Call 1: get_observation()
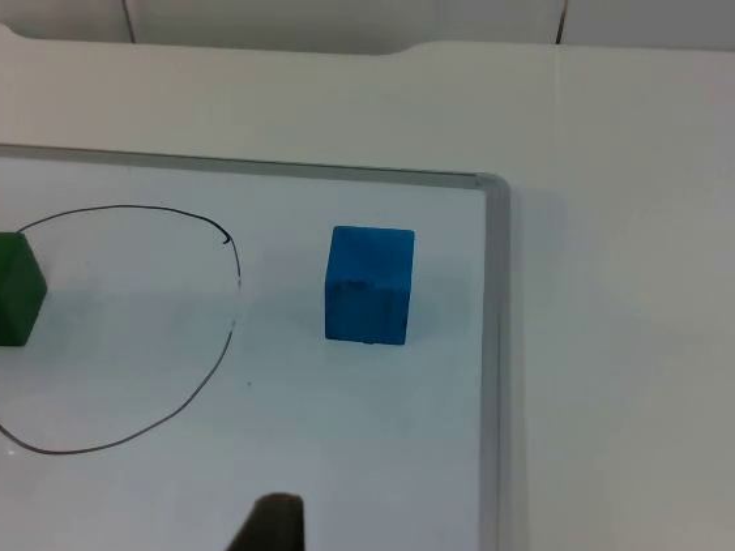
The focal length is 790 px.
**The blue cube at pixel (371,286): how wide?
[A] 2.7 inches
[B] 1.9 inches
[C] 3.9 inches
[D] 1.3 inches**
[B]

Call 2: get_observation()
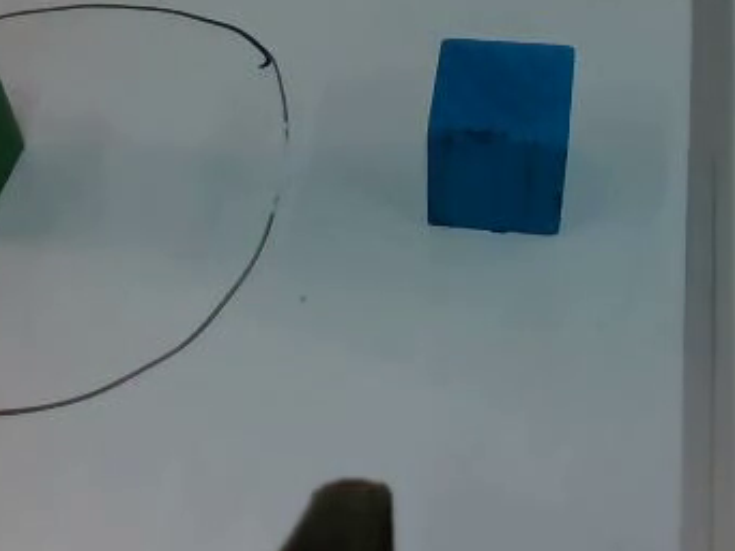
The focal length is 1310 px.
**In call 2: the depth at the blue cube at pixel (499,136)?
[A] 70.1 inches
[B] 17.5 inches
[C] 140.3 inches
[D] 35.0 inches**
[B]

